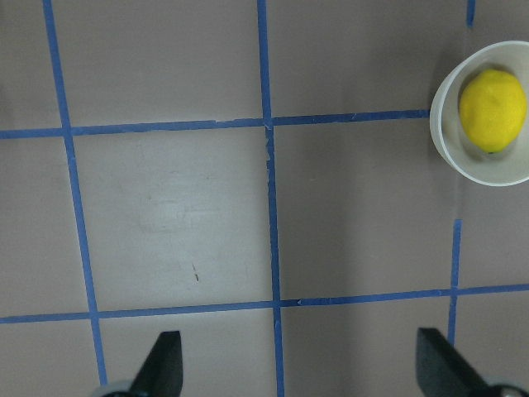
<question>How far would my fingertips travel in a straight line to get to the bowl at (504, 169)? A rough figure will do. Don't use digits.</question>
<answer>Three hundred ninety-five millimetres</answer>
